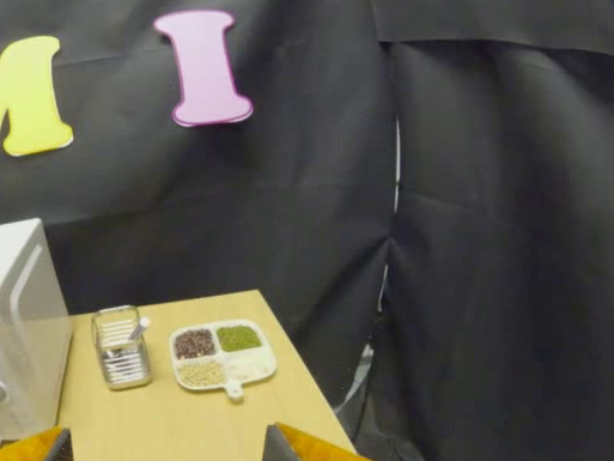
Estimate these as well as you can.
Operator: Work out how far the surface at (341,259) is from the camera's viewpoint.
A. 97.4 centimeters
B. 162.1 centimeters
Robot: A
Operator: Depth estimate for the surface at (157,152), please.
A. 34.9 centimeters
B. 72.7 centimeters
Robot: B
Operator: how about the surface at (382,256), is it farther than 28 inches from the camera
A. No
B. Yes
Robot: B
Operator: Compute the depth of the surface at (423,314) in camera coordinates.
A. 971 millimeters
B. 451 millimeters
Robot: A
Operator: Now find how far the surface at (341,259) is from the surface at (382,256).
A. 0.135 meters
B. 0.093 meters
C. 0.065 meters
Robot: A
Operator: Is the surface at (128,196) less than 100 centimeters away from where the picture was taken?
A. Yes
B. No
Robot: A
